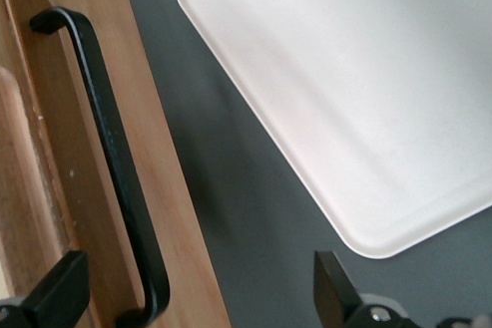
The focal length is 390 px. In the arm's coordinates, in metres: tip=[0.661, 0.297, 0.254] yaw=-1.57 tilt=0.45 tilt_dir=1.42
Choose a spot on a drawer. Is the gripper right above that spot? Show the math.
Drawer: pixel (7, 185)
Spot straight below the gripper: (325, 161)
Error right in the image ≈ -0.086 m
Error up in the image ≈ 0.027 m (measured in the arm's xy plane; from this camera angle, the point appears below the landing spot)
Image right, in the arm's axes = (cos(yaw), sin(yaw)) = (cos(-1.57), sin(-1.57)) = (0.001, -1.000)
Image up, in the arm's axes = (-sin(yaw), cos(yaw)) = (1.000, 0.001)
Move = error right * image right + error up * image up = -0.086 * (0.001, -1.000) + 0.027 * (1.000, 0.001) = (0.027, 0.086) m
New position = tip + move = (0.661, 0.297) + (0.027, 0.086) = (0.688, 0.383) m
Distance to move = sqrt(0.027^2 + 0.086^2) = 0.090 m
Lined up (within 0.02 m)? 0.090 >= 0.02, so no
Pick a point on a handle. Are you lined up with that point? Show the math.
Handle: pixel (51, 20)
Spot straight below the gripper: (325, 161)
Error right in the image ≈ -0.088 m
Error up in the image ≈ 0.106 m
Image right, in the arm's axes = (cos(yaw), sin(yaw)) = (cos(-1.57), sin(-1.57)) = (0.001, -1.000)
Image up, in the arm's axes = (-sin(yaw), cos(yaw)) = (1.000, 0.001)
Move = error right * image right + error up * image up = -0.088 * (0.001, -1.000) + 0.106 * (1.000, 0.001) = (0.106, 0.088) m
New position = tip + move = (0.661, 0.297) + (0.106, 0.088) = (0.767, 0.385) m
Distance to move = sqrt(0.106^2 + 0.088^2) = 0.138 m
Lined up (within 0.02 m)? 0.138 >= 0.02, so no
